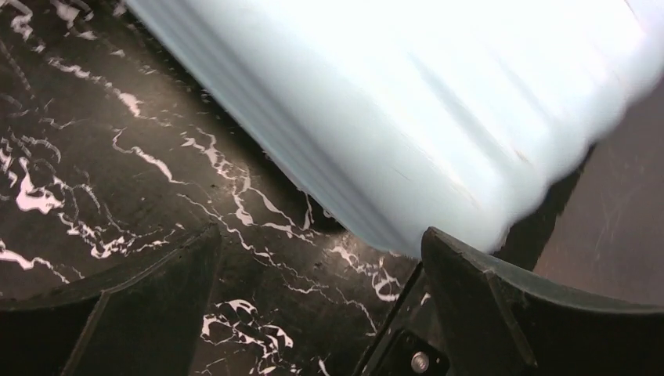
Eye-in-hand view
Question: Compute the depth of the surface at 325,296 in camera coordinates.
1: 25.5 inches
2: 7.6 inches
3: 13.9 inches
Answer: 3: 13.9 inches

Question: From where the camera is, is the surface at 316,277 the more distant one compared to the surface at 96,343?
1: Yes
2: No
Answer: 1: Yes

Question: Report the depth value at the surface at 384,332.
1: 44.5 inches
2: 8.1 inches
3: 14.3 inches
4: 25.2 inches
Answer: 3: 14.3 inches

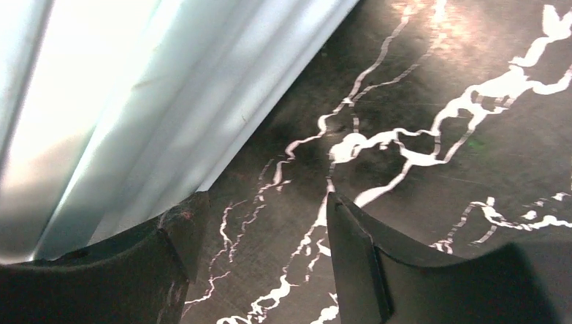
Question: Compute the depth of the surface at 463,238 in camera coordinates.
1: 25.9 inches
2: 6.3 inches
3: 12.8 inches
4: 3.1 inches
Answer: 2: 6.3 inches

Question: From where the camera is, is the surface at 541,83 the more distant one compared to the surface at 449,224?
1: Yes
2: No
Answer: 2: No

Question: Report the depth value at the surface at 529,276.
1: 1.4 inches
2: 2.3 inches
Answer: 1: 1.4 inches

